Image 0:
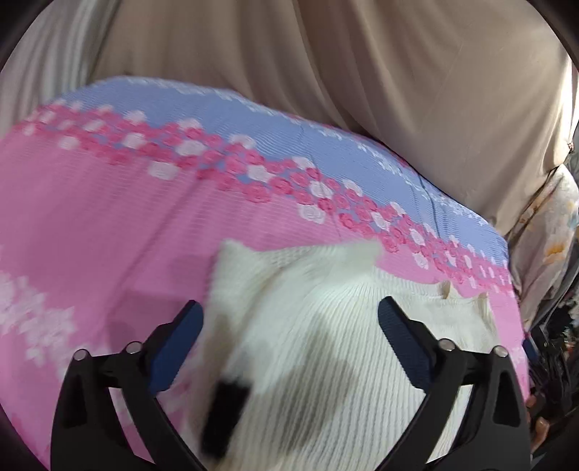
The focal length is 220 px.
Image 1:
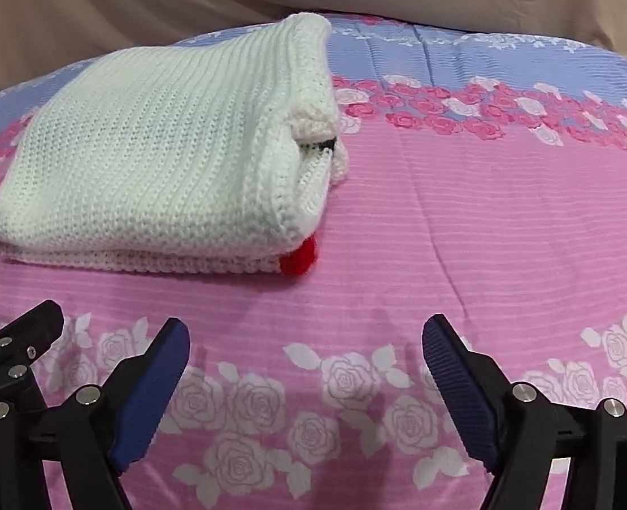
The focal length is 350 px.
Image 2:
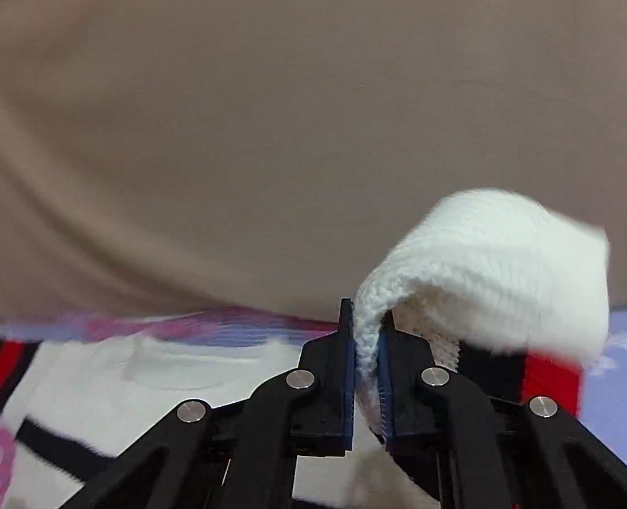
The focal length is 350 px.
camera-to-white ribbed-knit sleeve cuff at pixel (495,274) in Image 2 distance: 9.4 cm
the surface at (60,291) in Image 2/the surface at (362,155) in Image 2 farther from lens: The surface at (60,291) in Image 2
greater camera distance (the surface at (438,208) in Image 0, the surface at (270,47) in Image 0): The surface at (438,208) in Image 0
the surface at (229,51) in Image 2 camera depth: 19.6 cm
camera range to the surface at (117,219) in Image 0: 16.7 cm
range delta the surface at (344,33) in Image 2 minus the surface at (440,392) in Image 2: 11.2 cm
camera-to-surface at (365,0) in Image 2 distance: 16.7 cm
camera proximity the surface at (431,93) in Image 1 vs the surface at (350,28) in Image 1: The surface at (431,93) in Image 1
